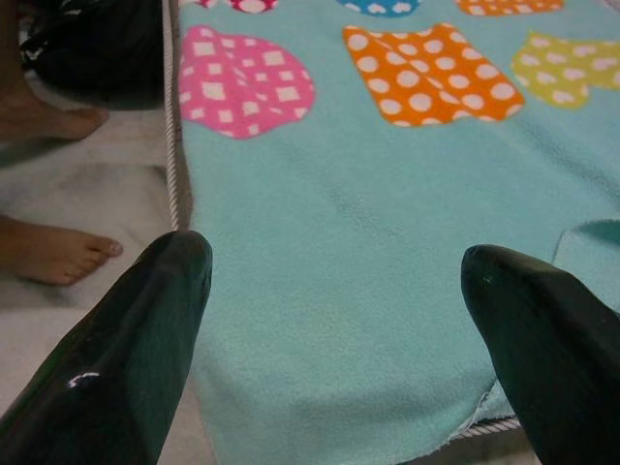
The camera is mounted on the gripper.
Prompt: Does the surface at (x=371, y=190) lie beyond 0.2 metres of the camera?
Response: yes

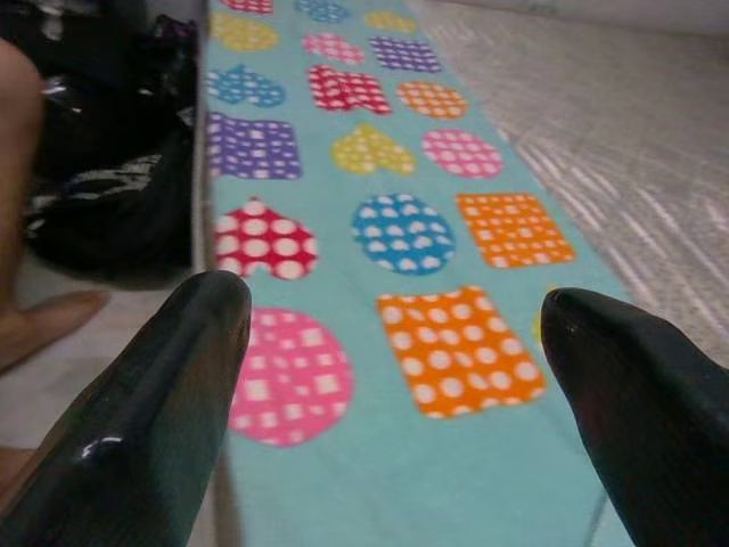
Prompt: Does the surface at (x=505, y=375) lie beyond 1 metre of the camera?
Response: no

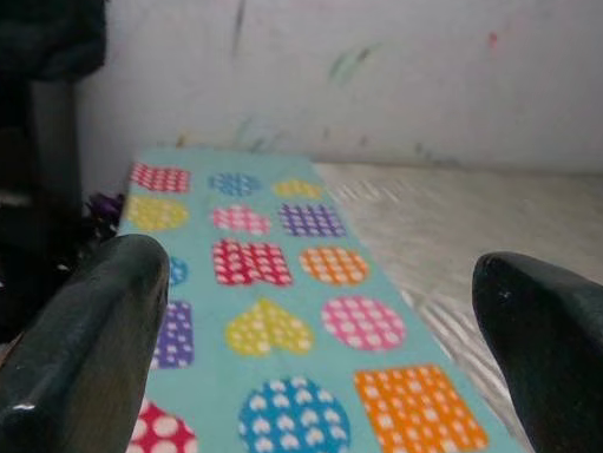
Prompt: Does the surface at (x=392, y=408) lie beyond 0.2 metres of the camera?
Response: yes

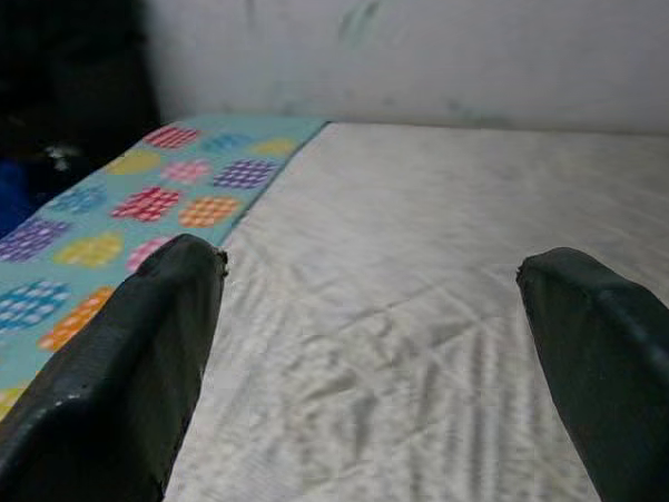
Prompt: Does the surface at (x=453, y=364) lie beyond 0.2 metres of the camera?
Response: yes

